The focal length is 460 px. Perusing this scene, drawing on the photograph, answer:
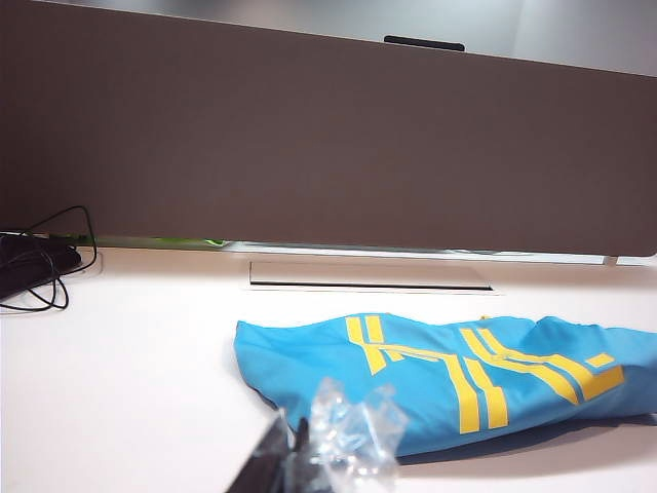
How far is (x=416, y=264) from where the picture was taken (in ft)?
2.669

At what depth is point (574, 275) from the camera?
83.2 cm

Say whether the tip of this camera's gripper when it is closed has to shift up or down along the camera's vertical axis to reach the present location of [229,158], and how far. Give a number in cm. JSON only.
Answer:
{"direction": "up", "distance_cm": 17.7}

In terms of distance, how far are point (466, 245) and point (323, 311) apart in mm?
359

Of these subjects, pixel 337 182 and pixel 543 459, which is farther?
pixel 337 182

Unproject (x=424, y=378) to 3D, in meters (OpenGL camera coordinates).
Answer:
(0.078, -0.116, -0.416)

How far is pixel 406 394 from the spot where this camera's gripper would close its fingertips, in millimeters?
318

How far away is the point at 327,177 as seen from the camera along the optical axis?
0.759 m

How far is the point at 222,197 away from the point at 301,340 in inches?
13.52

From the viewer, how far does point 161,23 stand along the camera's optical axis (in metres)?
0.642

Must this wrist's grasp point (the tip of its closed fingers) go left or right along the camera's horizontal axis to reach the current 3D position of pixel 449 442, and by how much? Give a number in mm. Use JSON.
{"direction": "right", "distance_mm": 96}

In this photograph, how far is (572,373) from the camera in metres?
0.394

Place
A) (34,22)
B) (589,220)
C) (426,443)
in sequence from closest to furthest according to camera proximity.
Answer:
(426,443)
(34,22)
(589,220)

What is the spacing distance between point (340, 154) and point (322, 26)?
149.3cm

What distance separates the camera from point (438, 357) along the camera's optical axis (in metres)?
0.487

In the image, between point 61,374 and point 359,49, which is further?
point 359,49

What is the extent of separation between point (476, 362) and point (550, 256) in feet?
1.626

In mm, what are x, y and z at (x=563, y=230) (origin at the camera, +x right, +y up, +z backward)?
(415, 32, -860)

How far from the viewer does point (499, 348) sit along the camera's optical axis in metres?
0.528

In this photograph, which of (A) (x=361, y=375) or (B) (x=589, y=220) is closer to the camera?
(A) (x=361, y=375)

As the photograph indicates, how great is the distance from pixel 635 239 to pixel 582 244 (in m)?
0.109

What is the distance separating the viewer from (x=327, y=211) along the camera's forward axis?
2.568ft

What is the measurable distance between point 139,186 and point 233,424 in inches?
18.44

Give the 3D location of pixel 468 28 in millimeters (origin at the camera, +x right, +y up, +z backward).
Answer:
(585, 978, -2086)

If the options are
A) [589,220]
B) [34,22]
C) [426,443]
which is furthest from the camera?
[589,220]

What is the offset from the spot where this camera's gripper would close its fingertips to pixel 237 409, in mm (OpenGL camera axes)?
(-78, -104, -315)

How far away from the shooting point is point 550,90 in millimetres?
754
